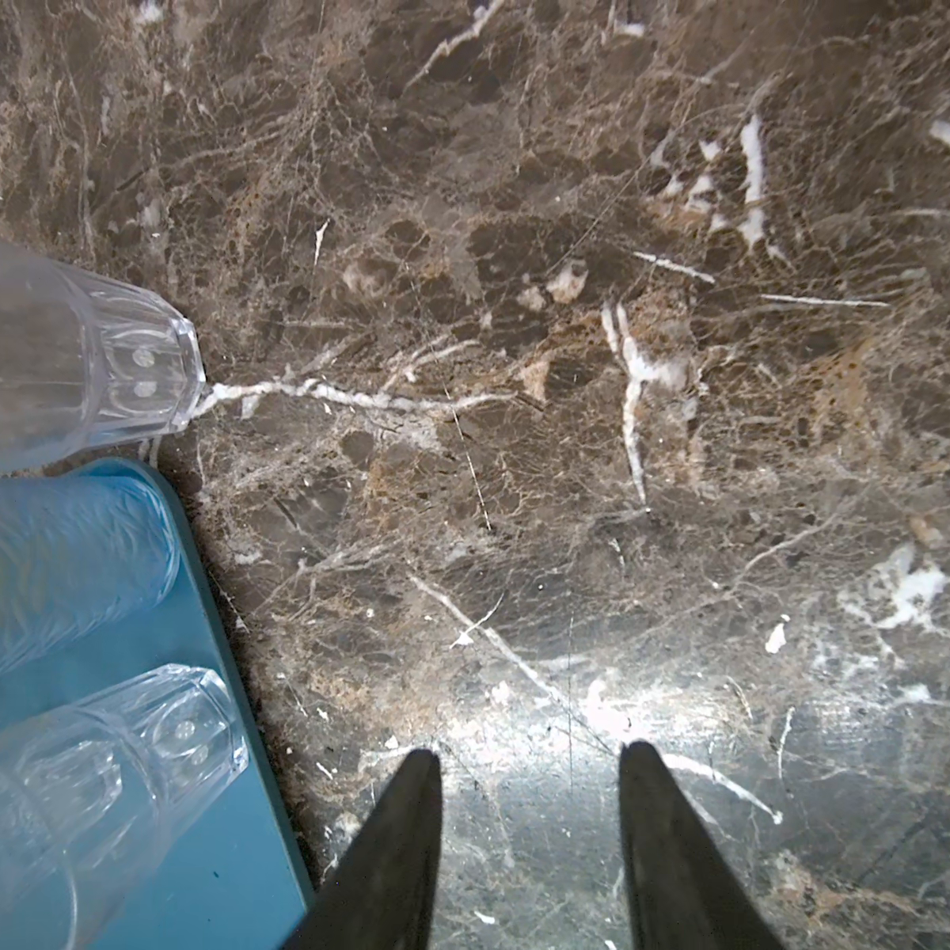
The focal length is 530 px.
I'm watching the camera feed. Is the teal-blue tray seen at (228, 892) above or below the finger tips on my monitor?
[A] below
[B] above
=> [A]
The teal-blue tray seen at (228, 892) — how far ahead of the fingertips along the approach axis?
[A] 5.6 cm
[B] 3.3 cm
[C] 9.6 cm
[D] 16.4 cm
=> [C]
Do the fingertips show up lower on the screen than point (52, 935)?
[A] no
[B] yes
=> [A]
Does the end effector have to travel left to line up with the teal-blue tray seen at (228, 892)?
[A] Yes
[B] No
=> [A]
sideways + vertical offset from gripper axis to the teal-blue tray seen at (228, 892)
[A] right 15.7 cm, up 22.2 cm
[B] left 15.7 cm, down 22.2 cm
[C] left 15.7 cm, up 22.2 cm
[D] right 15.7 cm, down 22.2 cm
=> [B]
